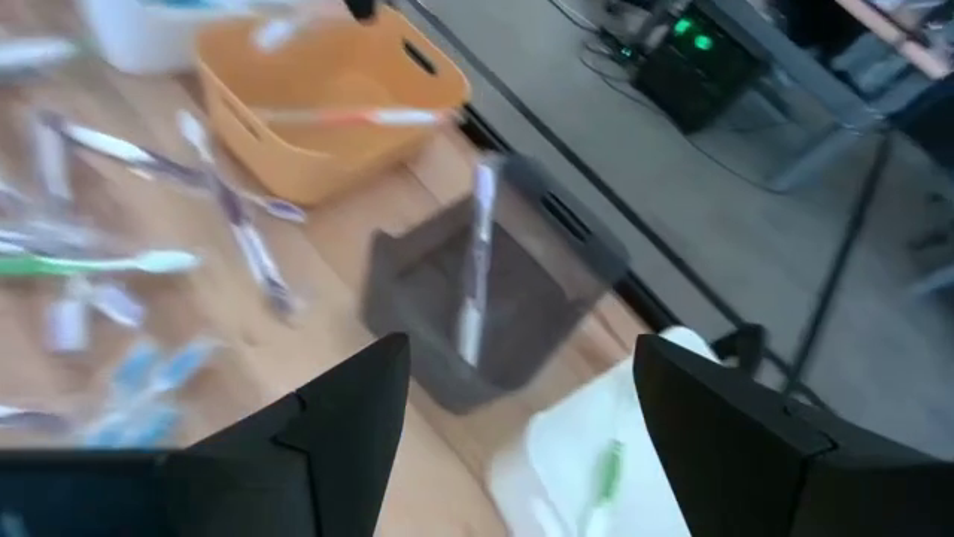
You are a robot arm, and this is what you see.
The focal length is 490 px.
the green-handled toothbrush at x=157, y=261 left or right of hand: left
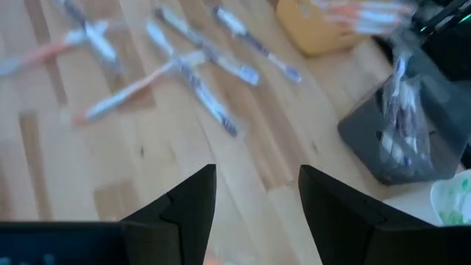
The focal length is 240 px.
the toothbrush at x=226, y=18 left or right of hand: left
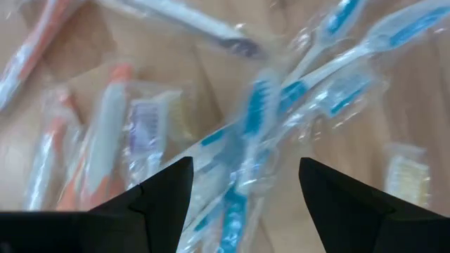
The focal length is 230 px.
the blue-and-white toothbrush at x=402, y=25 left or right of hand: right
